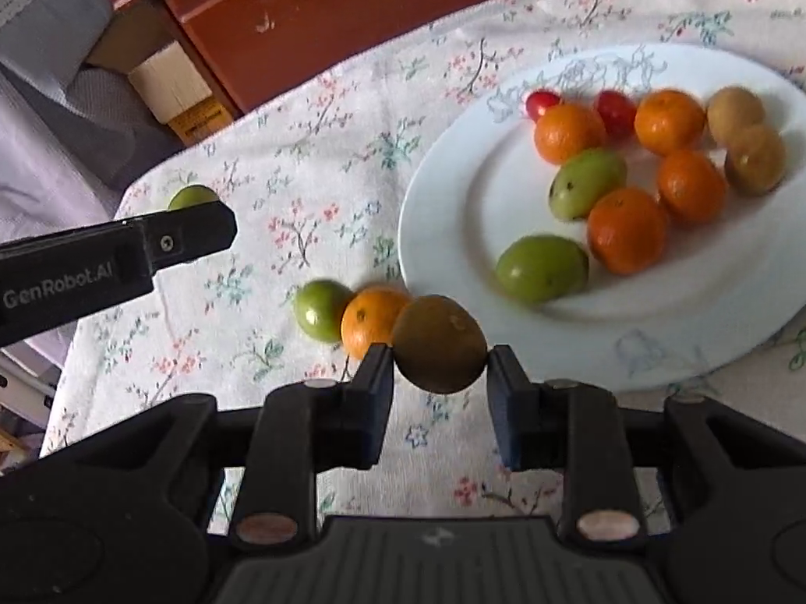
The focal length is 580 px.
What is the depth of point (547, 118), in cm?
26.4
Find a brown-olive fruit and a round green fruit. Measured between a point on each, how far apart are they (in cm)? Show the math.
Brown-olive fruit: pixel (440, 342), depth ~ 13.8 cm
Round green fruit: pixel (322, 309), depth ~ 25.2 cm
Gap across the image ~ 5.2 cm
Depth gap = 25.2 - 13.8 = 11.4 cm
Straight-line distance = sqrt(gap across the image**2 + depth gap**2) = sqrt(5.2**2 + 11.4**2) = 12.5 cm
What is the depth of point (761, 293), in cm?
18.4
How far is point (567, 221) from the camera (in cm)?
25.1
